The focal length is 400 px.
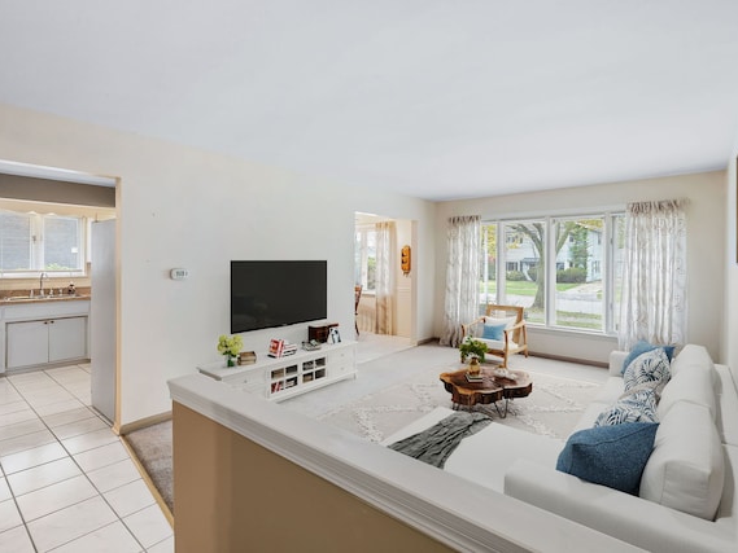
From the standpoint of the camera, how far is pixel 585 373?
5.06 m

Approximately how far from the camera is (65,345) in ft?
17.0

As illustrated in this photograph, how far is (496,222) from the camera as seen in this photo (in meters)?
6.39

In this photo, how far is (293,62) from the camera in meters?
2.13

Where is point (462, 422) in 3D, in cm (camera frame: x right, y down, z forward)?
(64, 100, 271)

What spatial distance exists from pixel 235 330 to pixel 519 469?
3132mm

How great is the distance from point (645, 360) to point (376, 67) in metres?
2.89

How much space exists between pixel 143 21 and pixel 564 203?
543cm

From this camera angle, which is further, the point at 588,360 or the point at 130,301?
the point at 588,360

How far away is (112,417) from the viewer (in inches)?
135

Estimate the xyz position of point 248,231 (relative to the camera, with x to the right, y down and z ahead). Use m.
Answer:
(-1.27, -0.48, 4.17)

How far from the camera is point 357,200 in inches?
215

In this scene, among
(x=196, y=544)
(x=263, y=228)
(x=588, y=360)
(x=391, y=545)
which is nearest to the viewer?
(x=391, y=545)

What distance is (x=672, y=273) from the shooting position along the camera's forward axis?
15.9 feet

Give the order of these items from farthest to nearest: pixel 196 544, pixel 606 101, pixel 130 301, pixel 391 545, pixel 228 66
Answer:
pixel 130 301, pixel 606 101, pixel 228 66, pixel 196 544, pixel 391 545

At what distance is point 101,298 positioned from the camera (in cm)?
364

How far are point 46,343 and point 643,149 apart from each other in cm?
714

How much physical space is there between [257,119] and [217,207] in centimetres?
122

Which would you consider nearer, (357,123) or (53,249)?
(357,123)

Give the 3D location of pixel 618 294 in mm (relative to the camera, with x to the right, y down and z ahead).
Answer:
(3364, 245, 5349)

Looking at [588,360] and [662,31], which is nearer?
[662,31]

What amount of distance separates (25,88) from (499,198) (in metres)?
5.68

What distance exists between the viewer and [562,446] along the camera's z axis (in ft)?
7.62
